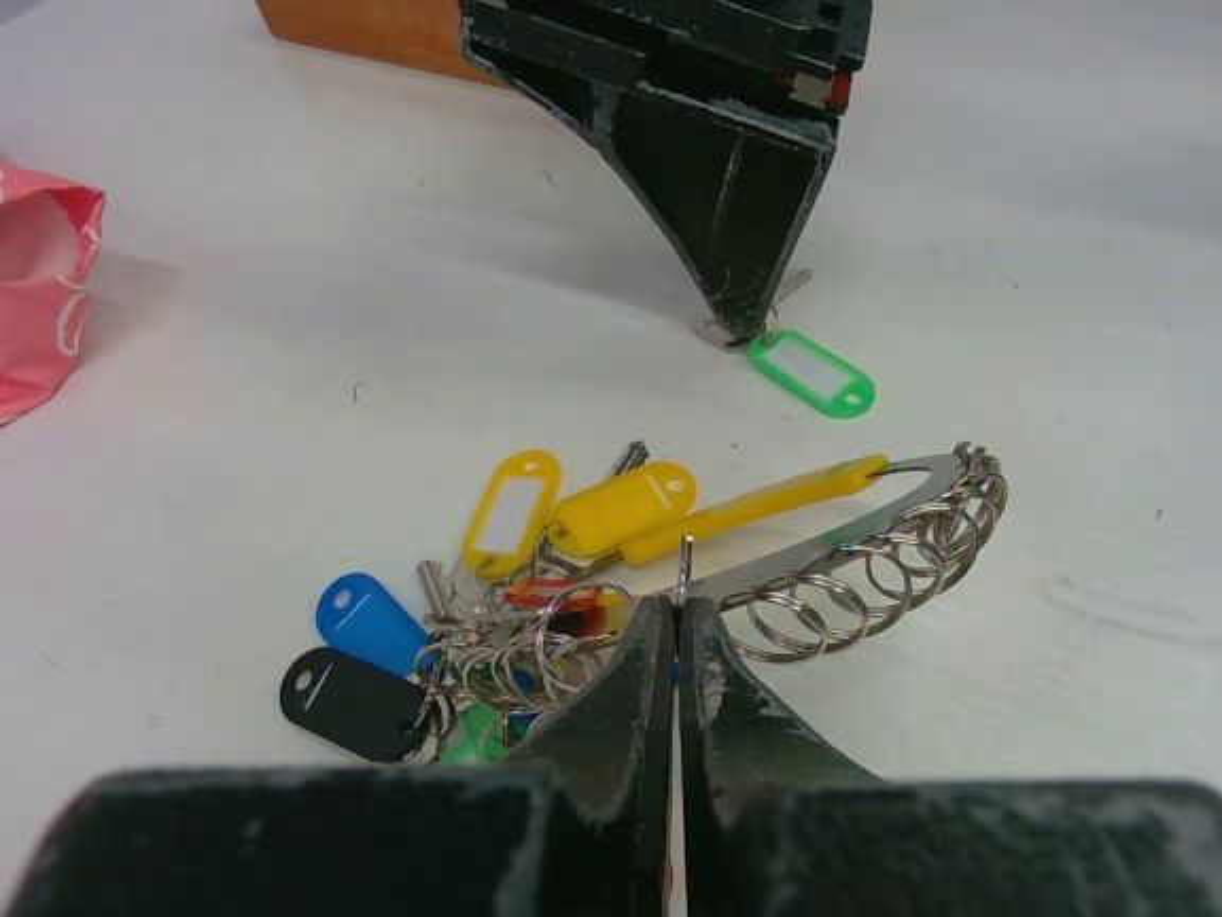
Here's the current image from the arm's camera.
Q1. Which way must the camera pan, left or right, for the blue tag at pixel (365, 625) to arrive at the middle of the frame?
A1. Left.

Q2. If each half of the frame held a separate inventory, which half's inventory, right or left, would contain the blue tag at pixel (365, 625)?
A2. Left.

